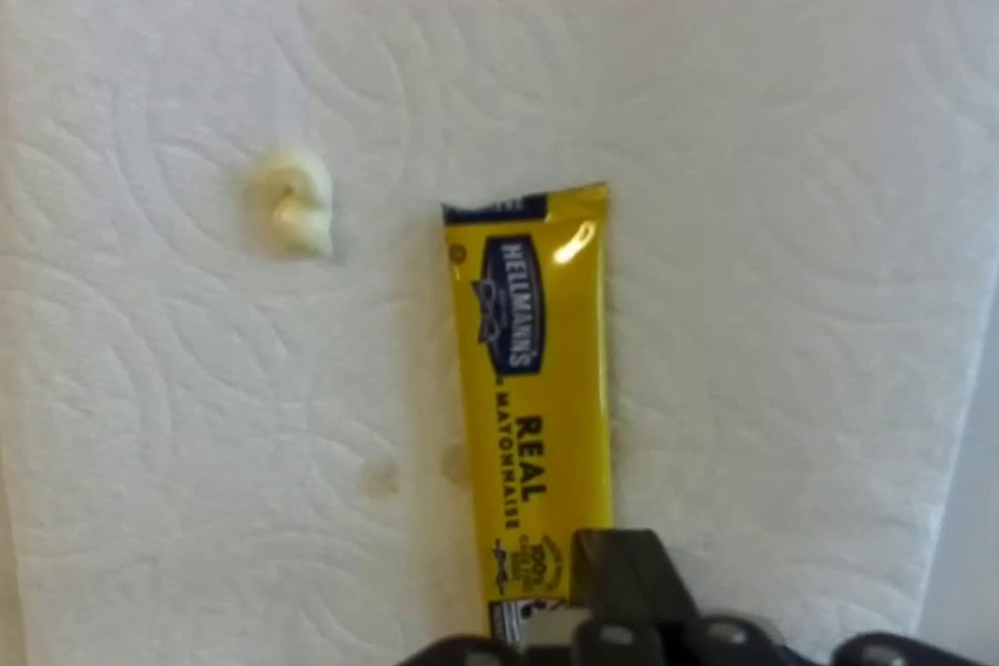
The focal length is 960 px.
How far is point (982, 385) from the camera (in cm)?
18.0
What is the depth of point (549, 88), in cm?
16.3
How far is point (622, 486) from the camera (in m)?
0.186
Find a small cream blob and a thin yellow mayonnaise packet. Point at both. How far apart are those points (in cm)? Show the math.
Small cream blob: pixel (300, 206), depth ~ 17.0 cm
Thin yellow mayonnaise packet: pixel (529, 386), depth ~ 17.7 cm
Gap in the image plane ~ 5.2 cm
Depth gap = 17.7 - 17.0 = 0.7 cm
Total distance = sqrt(gap in the image plane**2 + depth gap**2) = sqrt(5.2**2 + 0.7**2) = 5.2 cm
